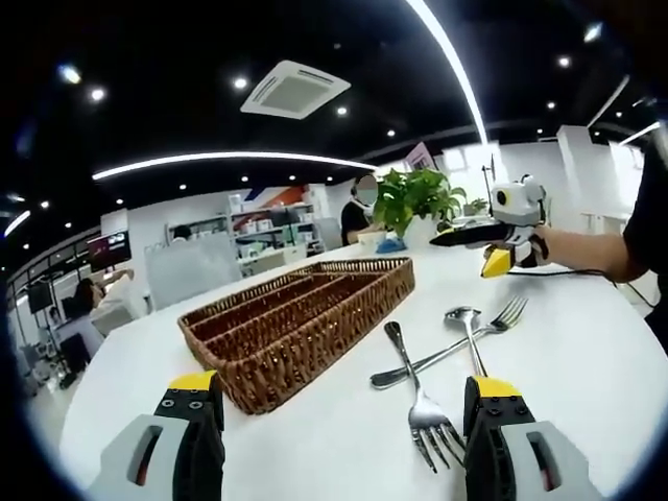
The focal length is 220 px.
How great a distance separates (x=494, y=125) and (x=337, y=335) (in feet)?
15.188

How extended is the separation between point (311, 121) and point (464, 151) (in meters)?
3.200

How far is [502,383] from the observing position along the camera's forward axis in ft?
0.255

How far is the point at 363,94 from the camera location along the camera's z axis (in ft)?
7.315

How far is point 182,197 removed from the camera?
10.996ft

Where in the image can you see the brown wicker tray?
(297,326)

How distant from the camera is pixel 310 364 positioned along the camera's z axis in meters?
0.181

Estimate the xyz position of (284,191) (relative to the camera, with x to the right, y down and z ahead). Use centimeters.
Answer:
(-145.1, -185.7, 484.3)

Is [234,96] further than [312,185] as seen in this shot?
No

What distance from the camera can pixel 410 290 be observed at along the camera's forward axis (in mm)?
360

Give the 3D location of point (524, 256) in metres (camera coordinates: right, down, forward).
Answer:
(0.233, -0.018, 0.218)

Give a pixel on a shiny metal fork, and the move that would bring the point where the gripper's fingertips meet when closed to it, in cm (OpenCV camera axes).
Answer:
(419, 404), offset (5.3, 4.1, 0.1)

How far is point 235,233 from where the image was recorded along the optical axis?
373.4 cm

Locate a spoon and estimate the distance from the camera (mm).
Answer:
[470,328], 194 mm

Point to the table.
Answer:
[585,365]

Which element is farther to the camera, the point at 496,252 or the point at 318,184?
the point at 318,184

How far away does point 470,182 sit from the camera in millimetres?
3755

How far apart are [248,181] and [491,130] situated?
529.8cm

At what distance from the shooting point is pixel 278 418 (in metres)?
0.135

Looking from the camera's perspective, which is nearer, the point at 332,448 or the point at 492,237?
the point at 332,448

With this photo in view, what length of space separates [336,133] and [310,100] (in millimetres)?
1439
